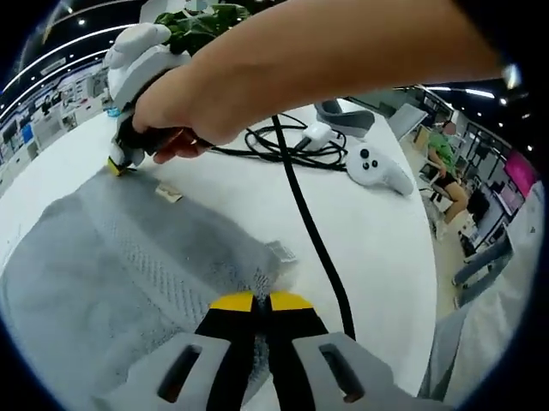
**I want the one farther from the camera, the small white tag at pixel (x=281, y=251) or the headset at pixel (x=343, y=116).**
Looks like the headset.

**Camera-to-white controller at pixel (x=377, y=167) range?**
Around 23.6 cm.

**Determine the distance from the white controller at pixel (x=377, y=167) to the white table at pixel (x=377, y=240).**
Approximately 12.0 cm.

